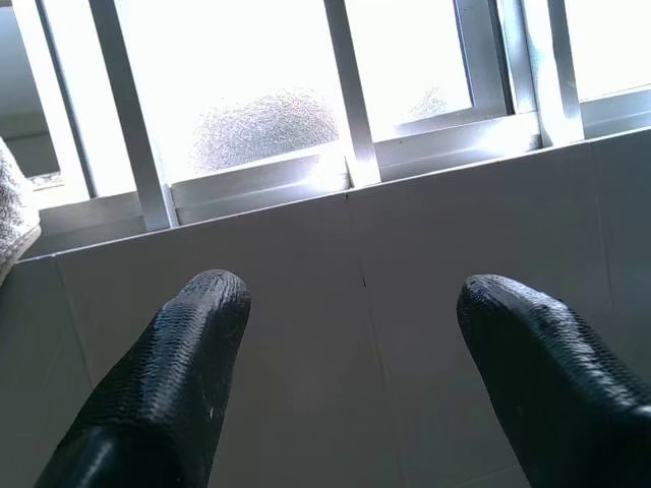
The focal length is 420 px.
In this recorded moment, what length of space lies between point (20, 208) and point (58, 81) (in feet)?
0.514

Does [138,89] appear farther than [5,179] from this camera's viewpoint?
Yes

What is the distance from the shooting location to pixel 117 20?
1.077 ft

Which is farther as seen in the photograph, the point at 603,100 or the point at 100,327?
the point at 603,100

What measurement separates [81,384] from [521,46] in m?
0.486

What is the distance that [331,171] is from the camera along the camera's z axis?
390 mm

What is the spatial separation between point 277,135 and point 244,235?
0.526 feet

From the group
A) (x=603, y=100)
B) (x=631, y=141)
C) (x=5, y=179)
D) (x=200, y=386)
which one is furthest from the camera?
(x=603, y=100)

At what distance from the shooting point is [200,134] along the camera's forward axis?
16.07 inches

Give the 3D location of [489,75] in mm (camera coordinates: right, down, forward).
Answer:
(167, -173, 427)

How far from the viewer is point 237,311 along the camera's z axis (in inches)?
3.53

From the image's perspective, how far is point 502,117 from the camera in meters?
0.410

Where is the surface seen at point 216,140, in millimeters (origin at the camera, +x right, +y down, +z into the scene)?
(-112, -102, 412)

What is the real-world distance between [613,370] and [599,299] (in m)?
0.335

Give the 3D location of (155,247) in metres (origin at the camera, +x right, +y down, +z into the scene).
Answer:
(-0.119, 0.003, 0.285)

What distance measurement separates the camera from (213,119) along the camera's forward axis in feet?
1.354

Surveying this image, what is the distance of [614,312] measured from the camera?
13.50 inches

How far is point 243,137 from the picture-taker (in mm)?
416

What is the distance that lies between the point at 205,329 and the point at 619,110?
50.1 cm

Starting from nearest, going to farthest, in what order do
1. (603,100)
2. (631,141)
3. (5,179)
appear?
1. (5,179)
2. (631,141)
3. (603,100)

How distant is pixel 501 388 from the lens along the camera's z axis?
8.2cm

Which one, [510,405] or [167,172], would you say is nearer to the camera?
[510,405]

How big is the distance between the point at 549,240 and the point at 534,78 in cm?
18.4
